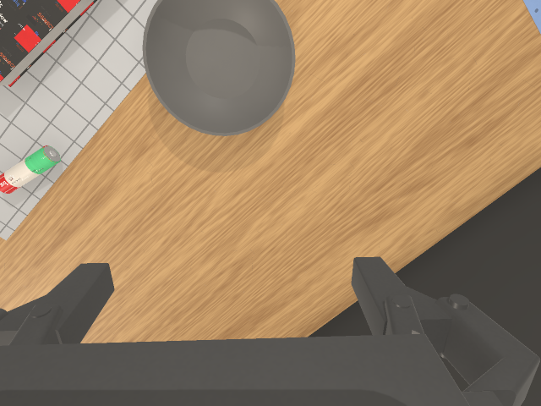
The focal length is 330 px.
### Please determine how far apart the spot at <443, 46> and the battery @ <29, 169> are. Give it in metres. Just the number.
0.450

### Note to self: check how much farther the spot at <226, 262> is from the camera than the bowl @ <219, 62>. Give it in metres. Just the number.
0.100

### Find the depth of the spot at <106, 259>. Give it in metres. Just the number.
0.424

